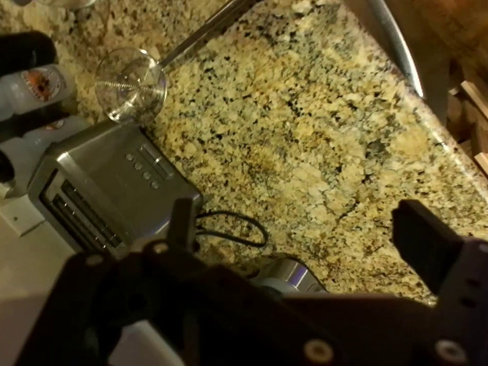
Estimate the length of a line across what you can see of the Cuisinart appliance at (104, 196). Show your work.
Physical size ≈ 24.5 cm
Opposite edges: (62, 237), (156, 148)
Size in pixels = sqrt((156 - 62)^2 + (237 - 148)^2) = 129 px
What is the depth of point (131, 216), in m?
0.635
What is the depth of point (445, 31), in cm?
124.1
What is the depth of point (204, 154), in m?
0.724
